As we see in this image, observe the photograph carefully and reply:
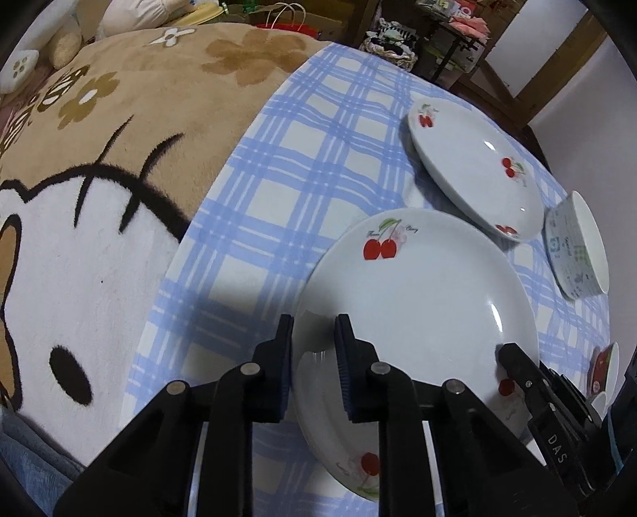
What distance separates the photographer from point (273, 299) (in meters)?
0.139

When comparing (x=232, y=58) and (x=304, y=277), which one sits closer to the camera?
(x=304, y=277)

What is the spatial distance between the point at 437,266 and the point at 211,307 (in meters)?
0.150

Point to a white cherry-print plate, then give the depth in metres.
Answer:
(418, 302), 0.149 metres

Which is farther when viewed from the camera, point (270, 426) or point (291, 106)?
point (291, 106)

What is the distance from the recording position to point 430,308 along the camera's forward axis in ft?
0.489

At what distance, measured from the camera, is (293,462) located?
0.111 m

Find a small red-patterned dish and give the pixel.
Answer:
[607,366]

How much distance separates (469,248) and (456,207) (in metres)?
0.050

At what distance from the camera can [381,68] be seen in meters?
0.252

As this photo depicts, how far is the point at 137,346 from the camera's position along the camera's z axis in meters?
0.113

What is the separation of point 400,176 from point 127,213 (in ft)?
0.704

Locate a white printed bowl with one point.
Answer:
[577,250]

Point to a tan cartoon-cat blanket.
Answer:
(99, 179)

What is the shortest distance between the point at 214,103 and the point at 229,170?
0.092 metres

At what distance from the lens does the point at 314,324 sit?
120 millimetres

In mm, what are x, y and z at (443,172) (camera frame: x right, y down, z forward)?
(122, -82, 202)

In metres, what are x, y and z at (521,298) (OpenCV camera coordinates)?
(0.163, 0.032, 0.142)

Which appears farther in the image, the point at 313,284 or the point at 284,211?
the point at 284,211

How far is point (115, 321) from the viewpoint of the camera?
0.380 ft

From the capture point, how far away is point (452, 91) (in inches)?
45.83
